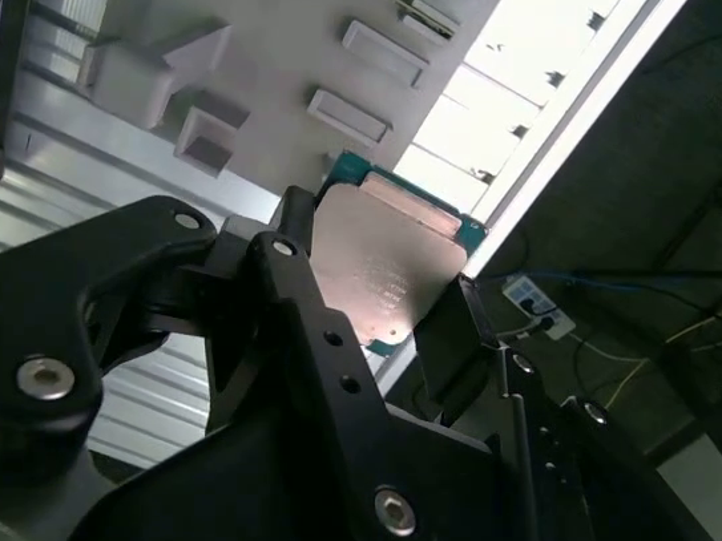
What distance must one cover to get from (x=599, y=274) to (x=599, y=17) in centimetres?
110.4

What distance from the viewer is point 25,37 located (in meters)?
0.347

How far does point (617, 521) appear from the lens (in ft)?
0.314

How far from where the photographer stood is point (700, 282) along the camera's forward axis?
137.3 cm

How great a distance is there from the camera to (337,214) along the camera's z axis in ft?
0.446

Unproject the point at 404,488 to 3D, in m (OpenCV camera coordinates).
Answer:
(0.005, 0.027, 0.065)

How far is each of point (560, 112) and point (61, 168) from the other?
14.57 inches

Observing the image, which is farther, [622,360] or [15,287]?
[622,360]

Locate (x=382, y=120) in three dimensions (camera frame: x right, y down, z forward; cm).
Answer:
(1.4, -10.3, 36.3)

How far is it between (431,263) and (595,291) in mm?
1372

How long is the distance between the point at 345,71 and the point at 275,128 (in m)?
0.062

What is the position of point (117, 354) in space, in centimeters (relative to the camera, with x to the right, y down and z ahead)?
(-4.5, 1.5, 9.5)

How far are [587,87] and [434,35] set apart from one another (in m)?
0.119

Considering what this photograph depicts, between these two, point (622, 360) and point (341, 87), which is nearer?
point (341, 87)

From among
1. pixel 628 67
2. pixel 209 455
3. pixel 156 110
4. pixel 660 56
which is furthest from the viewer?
pixel 660 56

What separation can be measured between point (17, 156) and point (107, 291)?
39.3 centimetres

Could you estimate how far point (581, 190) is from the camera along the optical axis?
49.71 inches

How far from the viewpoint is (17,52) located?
13.18 inches

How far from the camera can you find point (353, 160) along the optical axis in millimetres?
133

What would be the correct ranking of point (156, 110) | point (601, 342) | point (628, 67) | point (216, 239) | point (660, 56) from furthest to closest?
point (601, 342) → point (660, 56) → point (628, 67) → point (156, 110) → point (216, 239)

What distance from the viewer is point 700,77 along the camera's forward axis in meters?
1.140

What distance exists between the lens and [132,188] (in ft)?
1.318
